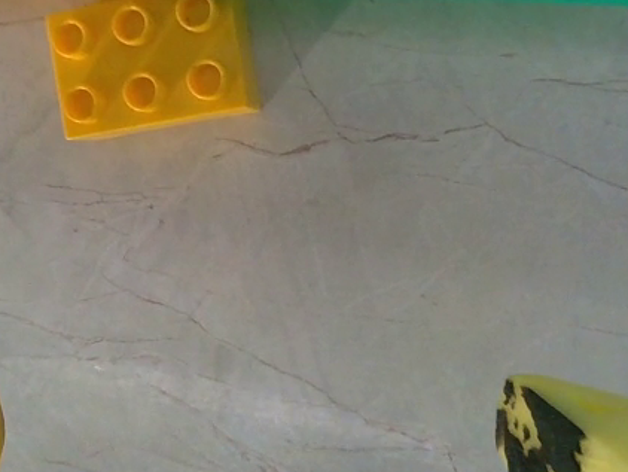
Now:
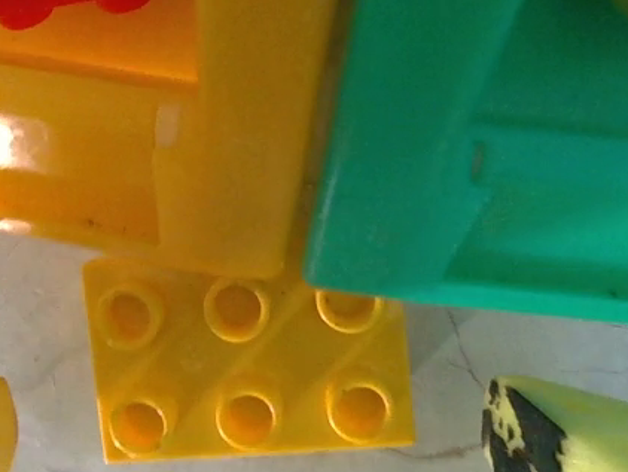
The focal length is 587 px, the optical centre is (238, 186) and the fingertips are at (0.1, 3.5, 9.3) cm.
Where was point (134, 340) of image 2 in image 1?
[75, 50]
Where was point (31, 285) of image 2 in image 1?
[29, 60]
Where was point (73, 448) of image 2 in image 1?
[60, 170]
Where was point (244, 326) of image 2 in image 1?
[137, 36]
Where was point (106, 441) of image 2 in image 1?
[65, 121]
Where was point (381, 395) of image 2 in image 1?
[217, 67]
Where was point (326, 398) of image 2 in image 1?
[187, 75]
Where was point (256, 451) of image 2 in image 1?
[153, 119]
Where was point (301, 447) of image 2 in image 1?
[181, 116]
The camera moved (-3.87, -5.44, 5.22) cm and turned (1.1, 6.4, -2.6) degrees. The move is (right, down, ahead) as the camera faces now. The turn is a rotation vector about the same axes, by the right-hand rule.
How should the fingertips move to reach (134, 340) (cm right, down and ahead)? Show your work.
Same point in image 1: (75, 50)
Lens distortion: small
With the camera's turn undone = (75, 50) rotated by (-1.1, -6.4, 2.6) degrees = (9, 48)
Parallax in y = 48 - 340 = -292 px
Pixels from centre = 48 - 186 = -138 px
Depth = (focal length * move down - pixels from centre * move ahead) / parallax = (587 * (-5.44) - (-138) * 5.22) / (-292) = (-3193.28 - (-720.36)) / (-292) = -2472.92 / (-292) = 8.5 cm
Right of the camera = (x - centre x) * depth / focal length = (134 - 238) * 8.5 / 587 = -1.5 cm
Down from the camera = (y - centre y) * depth / focal length = (340 - 186) * 8.5 / 587 = 2.2 cm
Offset = (right, down, depth) - fingertips = (-1.5, 2.2, 8.5) - (0.1, 3.5, 9.3) = (-1.6, -1.3, -0.8) cm
Would the fingertips close on that exact spot? maybe
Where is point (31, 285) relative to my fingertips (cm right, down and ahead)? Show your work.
Same point in image 1: (29, 60)
Lens distortion: small
With the camera's turn undone = (29, 60) rotated by (-1.1, -6.4, 2.6) degrees = (-41, 55)
Parallax in y = 55 - 285 = -230 px
Pixels from centre = 55 - 186 = -131 px
Depth = (focal length * move down - pixels from centre * move ahead) / parallax = (587 * (-5.44) - (-131) * 5.22) / (-230) = (-3193.28 - (-683.82)) / (-230) = -2509.46 / (-230) = 10.9 cm
Right of the camera = (x - centre x) * depth / focal length = (31 - 238) * 10.9 / 587 = -3.8 cm
Down from the camera = (y - centre y) * depth / focal length = (285 - 186) * 10.9 / 587 = 1.8 cm
Offset = (right, down, depth) - fingertips = (-3.8, 1.8, 10.9) - (0.1, 3.5, 9.3) = (-3.9, -1.7, 1.6) cm
Would the fingertips close on that exact spot? no
